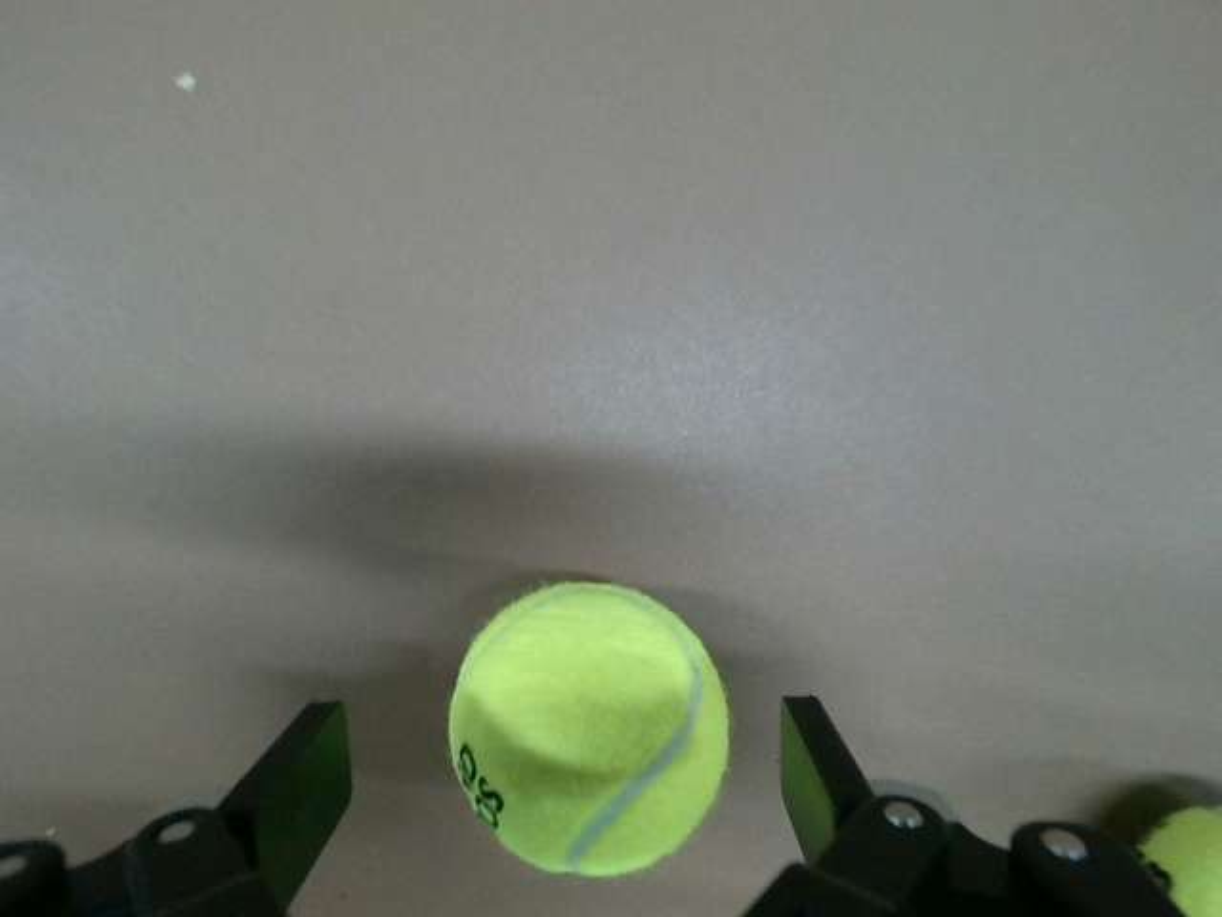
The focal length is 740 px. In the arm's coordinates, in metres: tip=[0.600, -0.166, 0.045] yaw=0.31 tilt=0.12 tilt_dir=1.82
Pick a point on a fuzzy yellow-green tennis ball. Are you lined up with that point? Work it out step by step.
Fuzzy yellow-green tennis ball: pixel (1180, 849)
Spot straight below the gripper: (567, 728)
Offset right in the picture ≈ 0.157 m
Offset up in the picture ≈ -0.044 m
Picture right, in the arm's axes = (cos(yaw), sin(yaw)) = (cos(0.31), sin(0.31)) = (0.952, 0.305)
Picture up, in the arm's axes = (-sin(yaw), cos(yaw)) = (-0.305, 0.952)
Move = offset right × picture right + offset up × picture up = 0.157 × (0.952, 0.305) + (-0.044) × (-0.305, 0.952) = (0.163, 0.006) m
New position = tip + move = (0.600, -0.166) + (0.163, 0.006) = (0.763, -0.160) m
Distance to move = √(0.163² + 0.006²) = 0.163 m
Lined up (within 0.02 m)? 0.163 ≥ 0.02, so no
